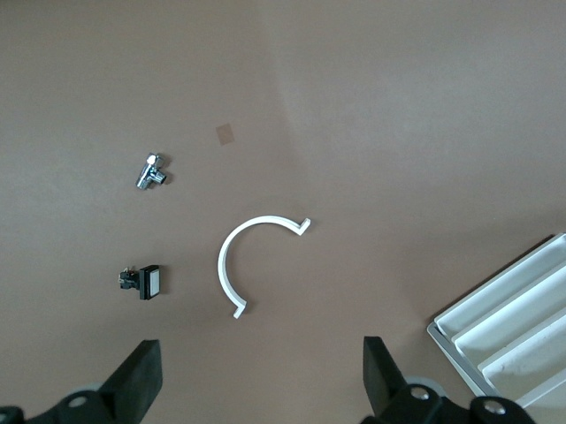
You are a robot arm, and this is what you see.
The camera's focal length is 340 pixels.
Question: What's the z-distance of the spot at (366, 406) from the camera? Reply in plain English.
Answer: About 59.0 cm from the camera.

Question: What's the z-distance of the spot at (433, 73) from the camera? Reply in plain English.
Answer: About 53.2 cm from the camera.

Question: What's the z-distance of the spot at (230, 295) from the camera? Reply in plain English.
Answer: About 55.0 cm from the camera.

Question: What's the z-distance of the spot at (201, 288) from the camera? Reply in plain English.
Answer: About 57.1 cm from the camera.

